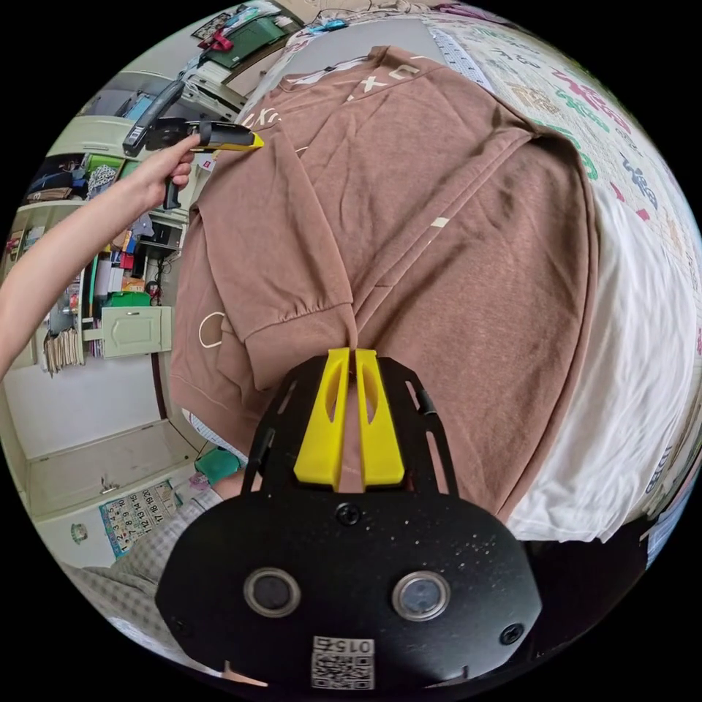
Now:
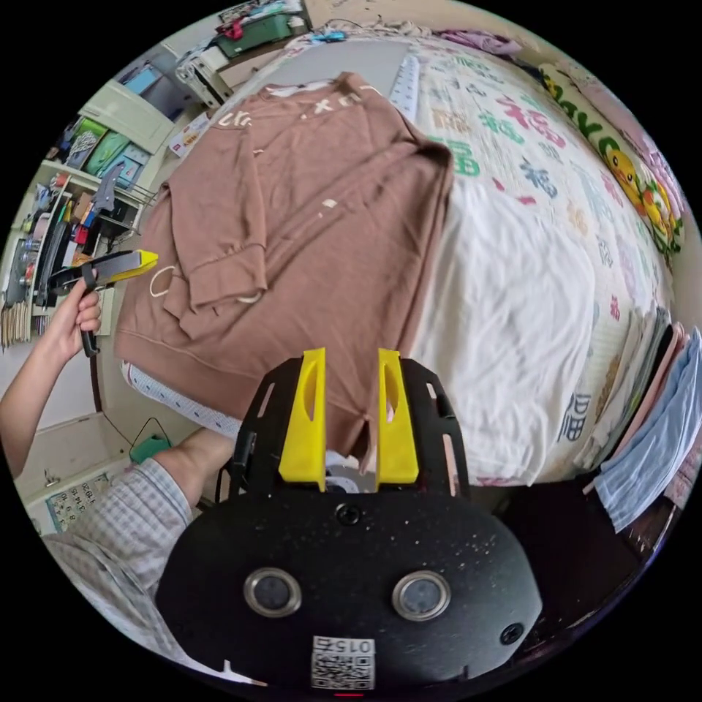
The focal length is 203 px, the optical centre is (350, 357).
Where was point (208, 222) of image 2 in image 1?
[254, 257]
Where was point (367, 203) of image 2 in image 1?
[495, 222]
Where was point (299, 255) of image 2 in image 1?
[406, 313]
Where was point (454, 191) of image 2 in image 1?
[601, 211]
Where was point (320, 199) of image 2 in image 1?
[425, 216]
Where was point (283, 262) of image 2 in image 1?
[381, 321]
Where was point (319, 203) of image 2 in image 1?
[424, 223]
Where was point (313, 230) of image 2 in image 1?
[423, 269]
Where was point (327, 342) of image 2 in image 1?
[448, 438]
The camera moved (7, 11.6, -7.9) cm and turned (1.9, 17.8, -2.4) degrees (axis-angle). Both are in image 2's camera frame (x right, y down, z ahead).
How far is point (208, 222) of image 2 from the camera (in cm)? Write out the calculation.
In image 1: (254, 257)
Lens distortion: too large to triangulate
Depth by eye ~ 28.1 cm
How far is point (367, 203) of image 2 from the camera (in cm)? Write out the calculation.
In image 1: (495, 222)
Lens distortion: too large to triangulate
Depth by eye ~ 25.4 cm
